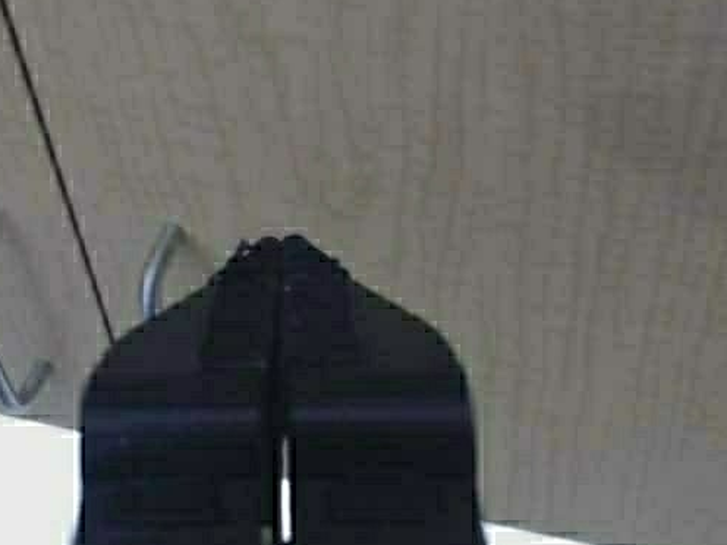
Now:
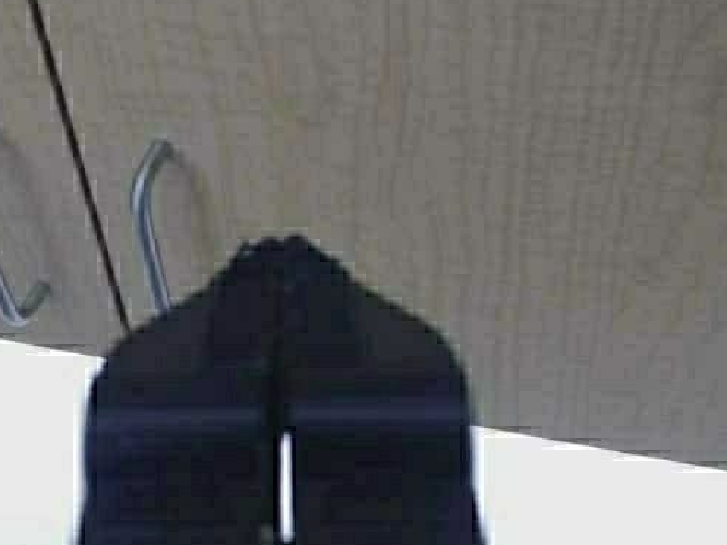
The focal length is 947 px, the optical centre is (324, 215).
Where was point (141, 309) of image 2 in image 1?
hidden
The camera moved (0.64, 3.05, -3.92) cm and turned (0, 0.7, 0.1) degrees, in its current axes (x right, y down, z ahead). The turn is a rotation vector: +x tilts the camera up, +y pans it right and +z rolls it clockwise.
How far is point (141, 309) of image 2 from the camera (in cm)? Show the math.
Match in image 1: hidden, so can't triangulate
Estimated depth ≈ 42.9 cm
